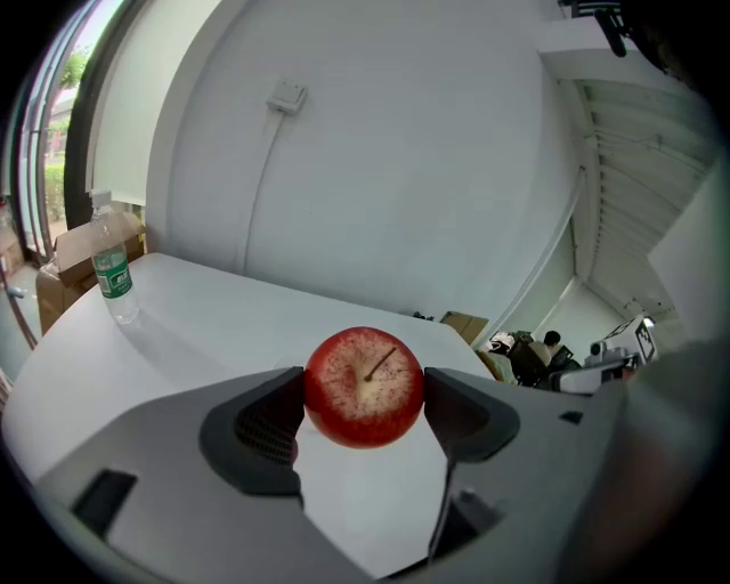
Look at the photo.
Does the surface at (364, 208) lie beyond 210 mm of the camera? yes
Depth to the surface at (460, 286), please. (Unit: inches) approx. 34.1 in
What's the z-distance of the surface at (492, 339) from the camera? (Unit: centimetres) approx. 201.1 cm
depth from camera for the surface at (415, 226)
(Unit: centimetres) approx. 59.4 cm
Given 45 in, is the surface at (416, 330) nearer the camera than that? yes
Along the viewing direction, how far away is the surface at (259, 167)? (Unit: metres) approx. 0.353 m
